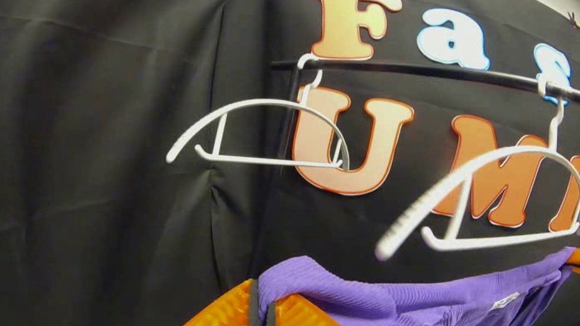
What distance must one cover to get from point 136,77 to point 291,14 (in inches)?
20.20

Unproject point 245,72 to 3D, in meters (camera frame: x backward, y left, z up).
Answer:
(-0.779, 0.136, 0.325)

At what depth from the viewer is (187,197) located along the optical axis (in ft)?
2.426

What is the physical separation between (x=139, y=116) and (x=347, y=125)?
516 mm

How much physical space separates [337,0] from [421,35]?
27.8cm

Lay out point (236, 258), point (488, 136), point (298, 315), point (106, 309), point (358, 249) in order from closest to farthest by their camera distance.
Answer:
point (298, 315), point (106, 309), point (488, 136), point (358, 249), point (236, 258)

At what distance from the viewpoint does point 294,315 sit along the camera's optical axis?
0.103m

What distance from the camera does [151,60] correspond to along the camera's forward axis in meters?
0.515

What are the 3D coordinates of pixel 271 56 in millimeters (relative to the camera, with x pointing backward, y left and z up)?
(-759, 51, 376)

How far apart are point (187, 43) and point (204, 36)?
0.295 feet

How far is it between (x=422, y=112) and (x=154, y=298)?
37.37 inches

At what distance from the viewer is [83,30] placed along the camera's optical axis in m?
0.315

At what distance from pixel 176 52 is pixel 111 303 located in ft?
2.510

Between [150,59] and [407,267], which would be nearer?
[150,59]

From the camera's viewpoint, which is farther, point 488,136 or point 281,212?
point 281,212

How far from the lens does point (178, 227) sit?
0.706 meters

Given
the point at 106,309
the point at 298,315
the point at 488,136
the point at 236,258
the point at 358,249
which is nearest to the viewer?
the point at 298,315

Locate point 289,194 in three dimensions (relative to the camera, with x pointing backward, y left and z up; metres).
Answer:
(-0.792, 0.002, -0.108)

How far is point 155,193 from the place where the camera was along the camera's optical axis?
608 mm

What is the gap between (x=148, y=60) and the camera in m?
0.505

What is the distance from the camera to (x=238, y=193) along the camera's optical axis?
856 millimetres

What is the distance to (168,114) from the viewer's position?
613 mm
